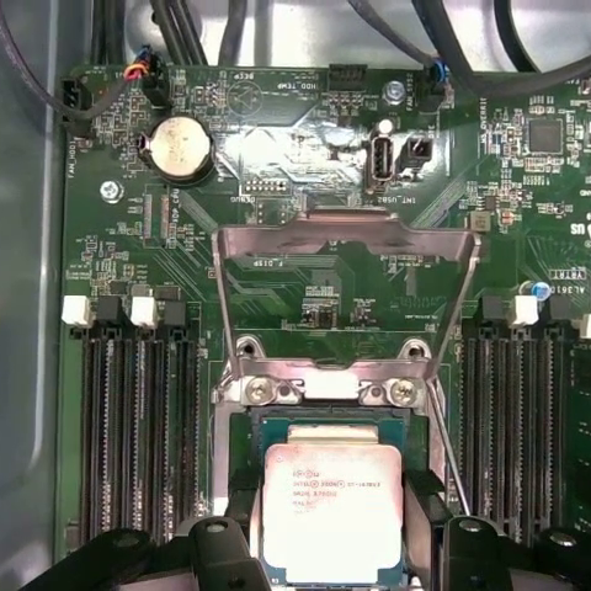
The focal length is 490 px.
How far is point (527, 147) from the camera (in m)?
0.17
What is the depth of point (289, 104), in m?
0.17
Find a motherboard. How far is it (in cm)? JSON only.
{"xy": [565, 356], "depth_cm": 15.8}
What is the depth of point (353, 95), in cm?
16.7
